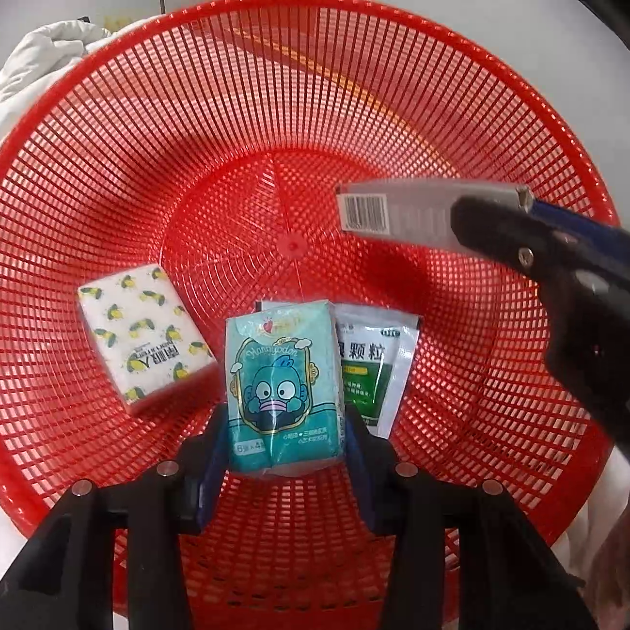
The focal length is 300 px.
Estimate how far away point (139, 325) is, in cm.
14.4
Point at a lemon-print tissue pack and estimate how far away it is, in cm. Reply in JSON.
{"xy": [145, 335], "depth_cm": 14.3}
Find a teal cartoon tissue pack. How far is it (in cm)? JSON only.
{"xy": [285, 383], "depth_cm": 11.1}
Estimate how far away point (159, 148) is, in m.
0.173
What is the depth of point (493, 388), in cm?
13.5
